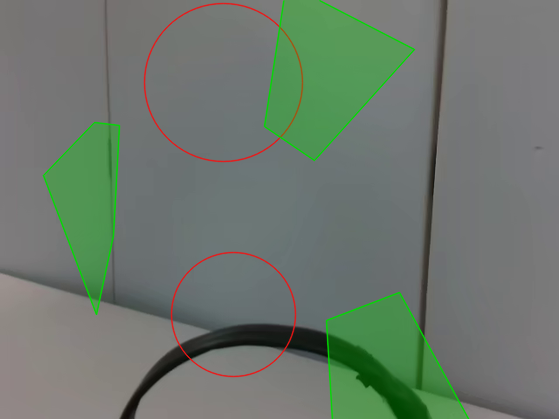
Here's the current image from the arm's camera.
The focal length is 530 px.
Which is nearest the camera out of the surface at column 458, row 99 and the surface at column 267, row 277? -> That would be the surface at column 458, row 99.
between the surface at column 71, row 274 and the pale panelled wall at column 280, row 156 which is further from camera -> The surface at column 71, row 274 is more distant.
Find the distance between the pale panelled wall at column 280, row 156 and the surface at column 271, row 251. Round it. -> 10 cm
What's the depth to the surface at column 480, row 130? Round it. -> Close to 41 cm.
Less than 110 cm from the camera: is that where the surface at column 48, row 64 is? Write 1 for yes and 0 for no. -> 1
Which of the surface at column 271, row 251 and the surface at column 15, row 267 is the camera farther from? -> The farther one is the surface at column 15, row 267.
